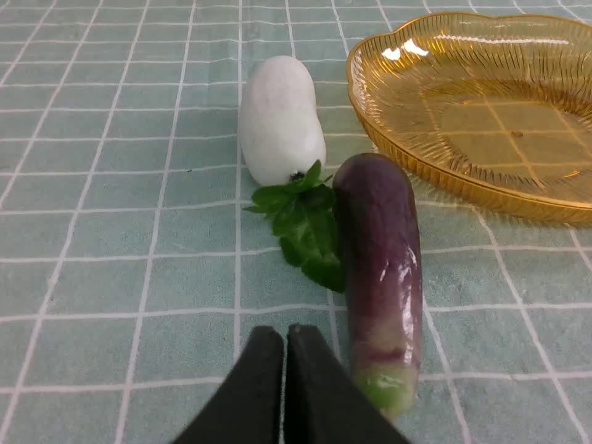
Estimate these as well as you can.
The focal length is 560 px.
Looking at this photo, what's the depth of the eggplant near (380, 259), in meters? Tell me briefly.
Close to 0.244 m.
pixel (236, 262) vs pixel (129, 147), which is further away
Tell me briefly.
Farther: pixel (129, 147)
What's the camera's distance to pixel (102, 189), in meters? Tell me briefly.
Depth: 0.337 m.
Estimate how far from the lens pixel (79, 139) is. Use meters. Tell me briefly.
0.378 m, roughly.
How far off is pixel (464, 105) from whoever took this picture, in meters? Tell me briefly.
Roughly 0.423 m from the viewpoint.
